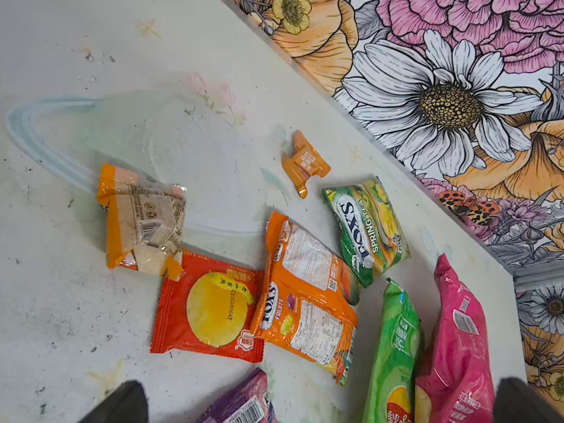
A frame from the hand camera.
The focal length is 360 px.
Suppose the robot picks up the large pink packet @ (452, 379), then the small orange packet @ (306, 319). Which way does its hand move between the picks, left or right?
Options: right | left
left
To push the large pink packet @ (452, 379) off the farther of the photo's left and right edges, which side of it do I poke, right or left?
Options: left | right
right
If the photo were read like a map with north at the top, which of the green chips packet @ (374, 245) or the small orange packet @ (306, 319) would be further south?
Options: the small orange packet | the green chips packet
the small orange packet
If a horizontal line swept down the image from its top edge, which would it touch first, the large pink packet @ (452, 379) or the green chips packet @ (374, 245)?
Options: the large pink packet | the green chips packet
the green chips packet
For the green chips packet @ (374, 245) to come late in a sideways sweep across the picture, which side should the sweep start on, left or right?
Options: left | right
left
